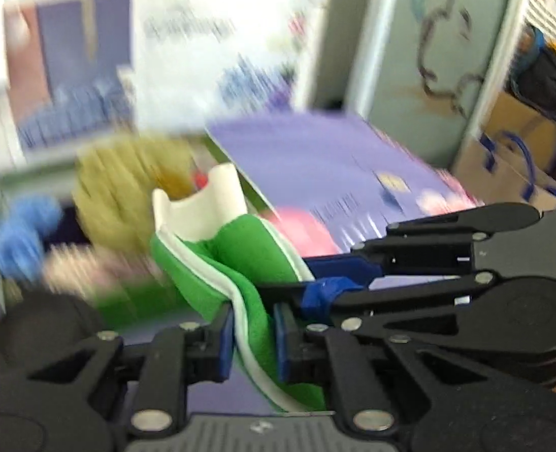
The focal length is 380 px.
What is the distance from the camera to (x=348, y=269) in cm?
19.3

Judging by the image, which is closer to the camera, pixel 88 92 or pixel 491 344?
pixel 491 344

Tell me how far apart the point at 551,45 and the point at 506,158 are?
0.614 metres

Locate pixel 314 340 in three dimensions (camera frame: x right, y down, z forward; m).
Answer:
(0.010, 0.032, 0.101)

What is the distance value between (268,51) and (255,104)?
0.096 metres

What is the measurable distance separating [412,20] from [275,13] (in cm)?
39.9

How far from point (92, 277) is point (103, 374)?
9.01 inches

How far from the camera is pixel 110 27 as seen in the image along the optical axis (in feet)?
1.261

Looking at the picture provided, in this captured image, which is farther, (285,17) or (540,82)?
(540,82)

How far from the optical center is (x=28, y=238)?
282mm

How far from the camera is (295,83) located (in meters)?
0.661

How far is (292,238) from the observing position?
10.82 inches

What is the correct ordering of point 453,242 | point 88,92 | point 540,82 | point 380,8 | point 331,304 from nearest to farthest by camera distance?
point 331,304, point 453,242, point 88,92, point 380,8, point 540,82

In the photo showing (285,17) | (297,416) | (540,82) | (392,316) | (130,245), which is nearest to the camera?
(297,416)

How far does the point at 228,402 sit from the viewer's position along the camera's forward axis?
293 mm

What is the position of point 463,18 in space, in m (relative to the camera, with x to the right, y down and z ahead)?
(0.540, -0.589, 0.875)

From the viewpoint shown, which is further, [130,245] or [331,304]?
[130,245]

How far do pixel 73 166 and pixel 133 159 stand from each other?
14.8 centimetres

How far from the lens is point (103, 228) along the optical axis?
305 mm

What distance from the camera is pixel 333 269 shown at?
19.4 centimetres

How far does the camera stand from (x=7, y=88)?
36.6 centimetres

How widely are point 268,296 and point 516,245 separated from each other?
118 millimetres

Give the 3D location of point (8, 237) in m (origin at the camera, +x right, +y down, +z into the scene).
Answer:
(-0.235, 0.011, 0.270)
